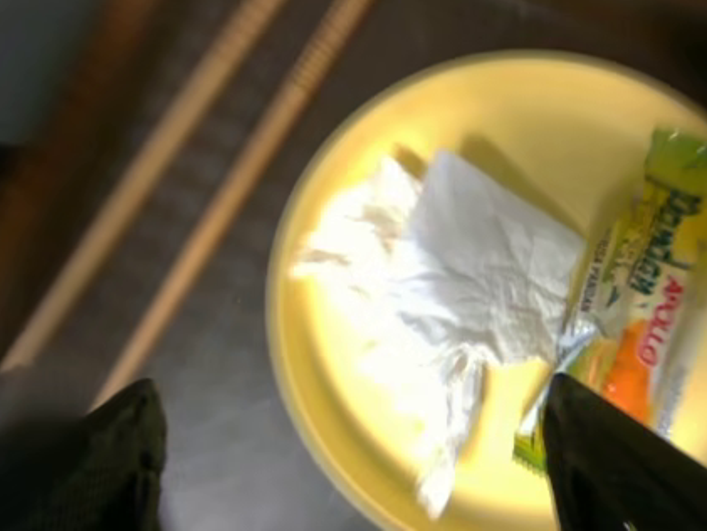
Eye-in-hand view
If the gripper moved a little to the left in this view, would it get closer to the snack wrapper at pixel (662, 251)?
no
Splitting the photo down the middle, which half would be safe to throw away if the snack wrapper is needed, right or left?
left
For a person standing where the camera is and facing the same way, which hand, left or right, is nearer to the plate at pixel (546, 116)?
right
